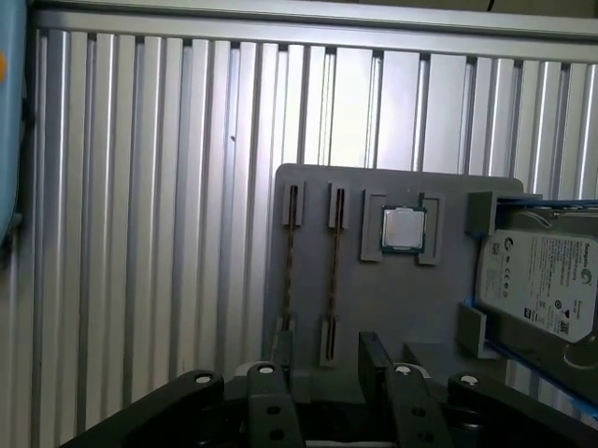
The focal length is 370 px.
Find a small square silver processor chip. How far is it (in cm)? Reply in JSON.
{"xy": [404, 223], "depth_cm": 29.0}
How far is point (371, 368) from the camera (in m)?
0.124
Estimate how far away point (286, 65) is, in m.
0.302
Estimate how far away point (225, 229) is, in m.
0.309
